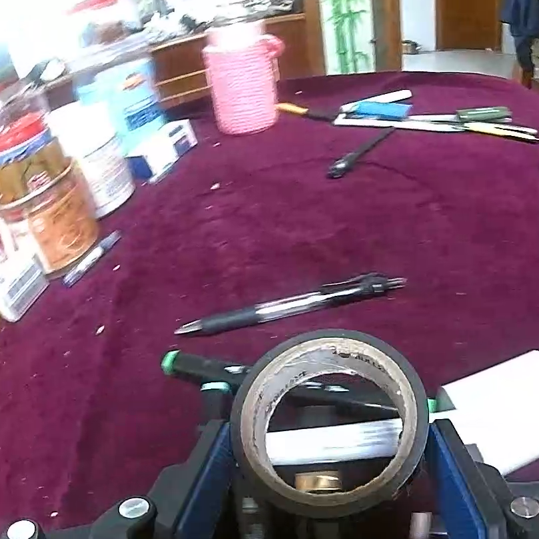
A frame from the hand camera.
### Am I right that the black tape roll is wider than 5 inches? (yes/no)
No

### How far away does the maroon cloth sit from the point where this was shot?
Approximately 8.0 inches

